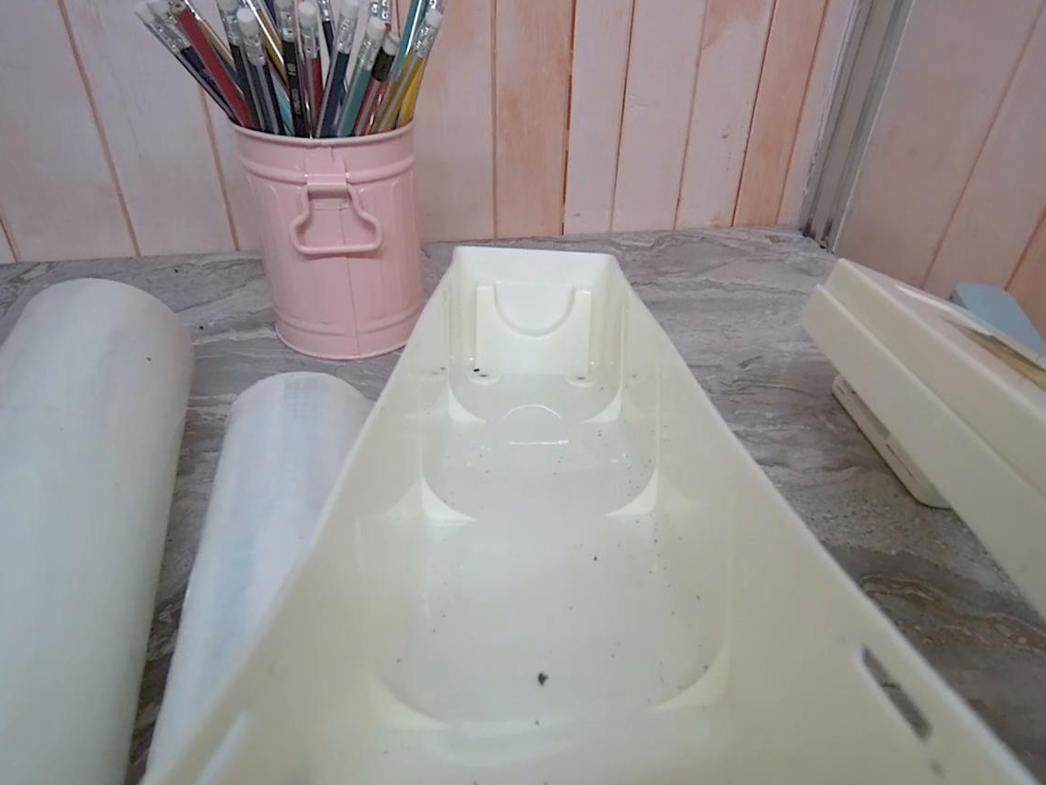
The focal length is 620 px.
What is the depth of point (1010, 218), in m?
0.484
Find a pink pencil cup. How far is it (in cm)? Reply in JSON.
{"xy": [333, 188], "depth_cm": 30.1}
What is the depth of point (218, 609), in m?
0.166
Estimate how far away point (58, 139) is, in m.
0.426
